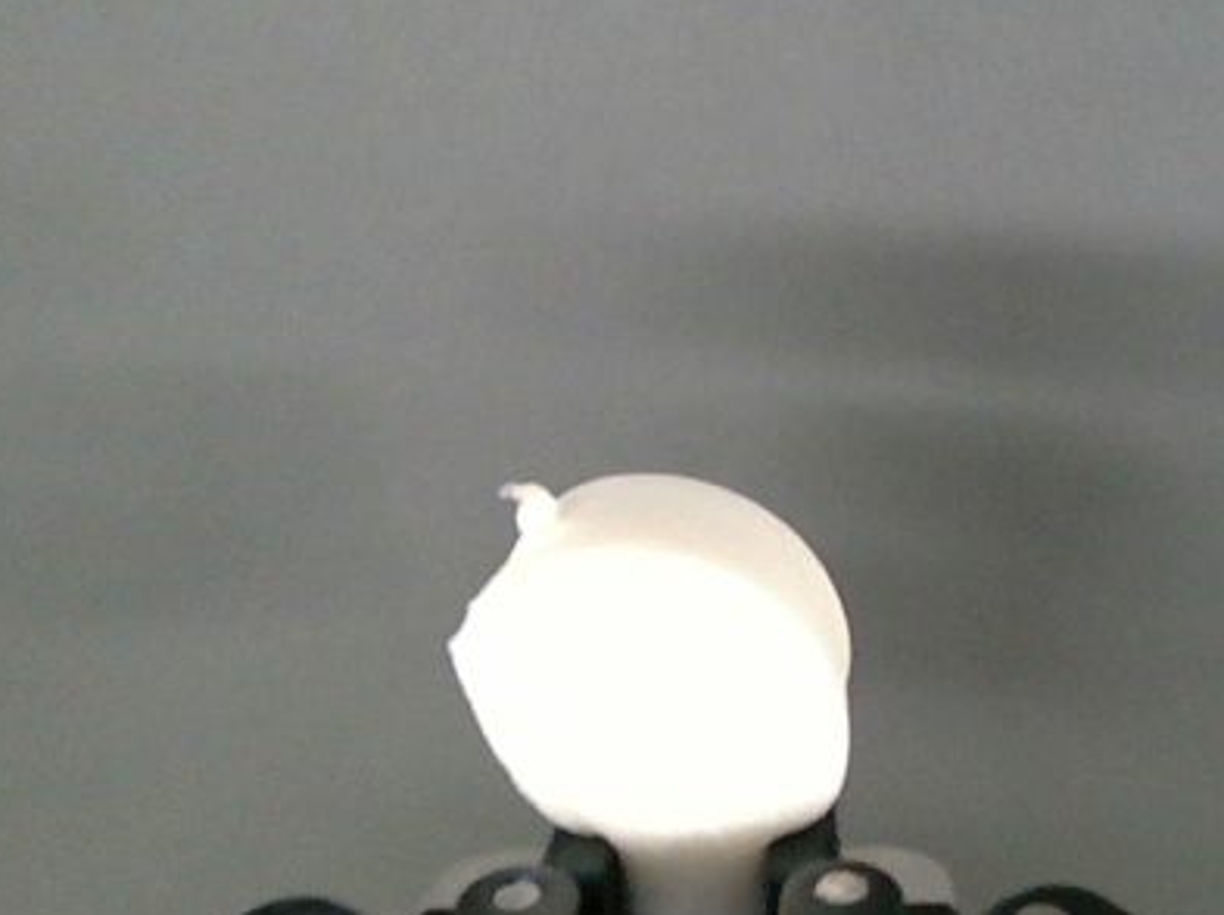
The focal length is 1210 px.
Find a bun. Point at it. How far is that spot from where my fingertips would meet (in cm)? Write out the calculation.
Where the fingertips would meet: at (712, 855), depth ≈ 16.4 cm
Bun: at (668, 676), depth ≈ 12.3 cm
Forward = object depth - fingertip depth = 12.3 - 16.4 = -4.1 cm
Right of the fingertips ≈ -0.2 cm
Down from the fingertips ≈ -3.4 cm
Straight-line distance = √(forward² + right² + down²) = √((-4.1)² + (-0.2)² + (-3.4)²) = 5.3 cm
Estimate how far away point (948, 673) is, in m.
0.334
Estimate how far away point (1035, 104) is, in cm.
28.5
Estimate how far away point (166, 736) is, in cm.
33.5
